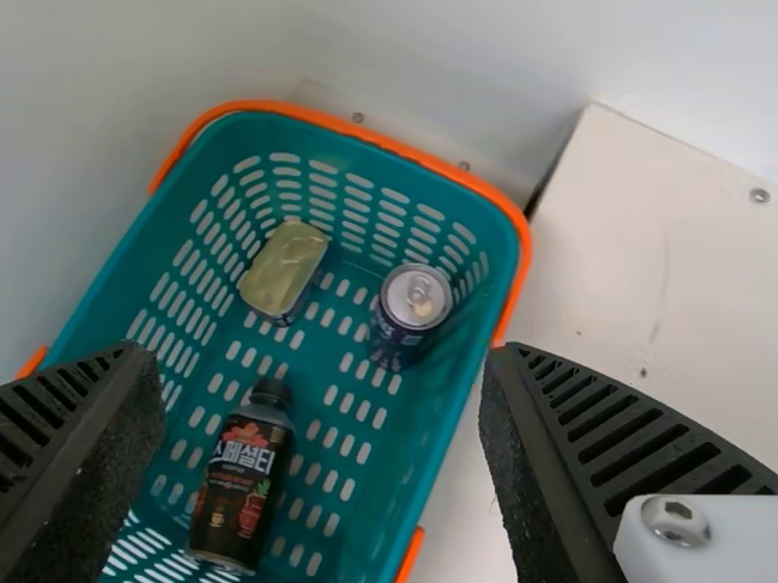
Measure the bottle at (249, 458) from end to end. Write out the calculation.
True span ≈ 16.2 cm
Opposite edges: (218, 563), (274, 379)
Span in the image = √((274 − 218)² + (563 − 379)²) = 192 px
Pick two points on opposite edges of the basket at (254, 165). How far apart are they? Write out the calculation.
True span ≈ 25.5 cm
Opposite edges: (69, 321), (439, 467)
Span in the image = √((439 − 69)² + (467 − 321)²) = 398 px
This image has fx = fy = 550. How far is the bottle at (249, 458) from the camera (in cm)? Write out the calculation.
Distance = focal length × true span / span in the image = 550 × 16.2 / 192 = 46.4 cm
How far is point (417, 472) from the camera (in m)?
0.344
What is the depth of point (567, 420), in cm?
9.5
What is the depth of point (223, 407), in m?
0.541
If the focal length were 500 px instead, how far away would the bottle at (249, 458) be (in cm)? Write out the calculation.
Distance = focal length × true span / span in the image = 500 × 16.2 / 192 = 42.2 cm
